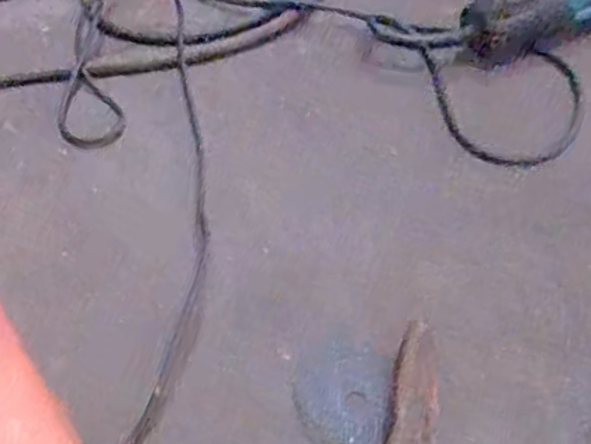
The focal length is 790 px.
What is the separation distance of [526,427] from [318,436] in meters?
0.14

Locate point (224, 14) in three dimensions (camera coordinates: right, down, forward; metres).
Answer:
(-0.083, -0.241, 0.907)

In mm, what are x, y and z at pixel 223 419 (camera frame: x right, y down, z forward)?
(-51, 139, 568)

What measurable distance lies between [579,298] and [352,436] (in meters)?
0.22

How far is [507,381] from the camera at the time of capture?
592mm

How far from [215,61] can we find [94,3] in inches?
7.29

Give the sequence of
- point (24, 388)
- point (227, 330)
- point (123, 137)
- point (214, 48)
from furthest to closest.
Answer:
point (214, 48) > point (123, 137) > point (227, 330) > point (24, 388)

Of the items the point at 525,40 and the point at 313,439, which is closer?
the point at 313,439

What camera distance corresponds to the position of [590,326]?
618mm

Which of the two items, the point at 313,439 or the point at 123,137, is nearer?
the point at 313,439

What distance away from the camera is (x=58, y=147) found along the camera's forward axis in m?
0.77

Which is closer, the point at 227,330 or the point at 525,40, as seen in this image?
the point at 227,330

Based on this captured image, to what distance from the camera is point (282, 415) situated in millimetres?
575

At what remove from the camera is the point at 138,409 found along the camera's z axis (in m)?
0.57

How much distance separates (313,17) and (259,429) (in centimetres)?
50.0

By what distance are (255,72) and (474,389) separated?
419mm

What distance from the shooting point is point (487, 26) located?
0.85 meters

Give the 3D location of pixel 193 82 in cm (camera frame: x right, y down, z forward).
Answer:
(-10.8, -14.8, 83.1)

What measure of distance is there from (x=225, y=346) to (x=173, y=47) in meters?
0.40

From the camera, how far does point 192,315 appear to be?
627 millimetres

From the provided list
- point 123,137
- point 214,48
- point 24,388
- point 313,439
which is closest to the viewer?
point 24,388

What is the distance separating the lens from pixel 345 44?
2.831 ft

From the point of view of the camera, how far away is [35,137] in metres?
0.77
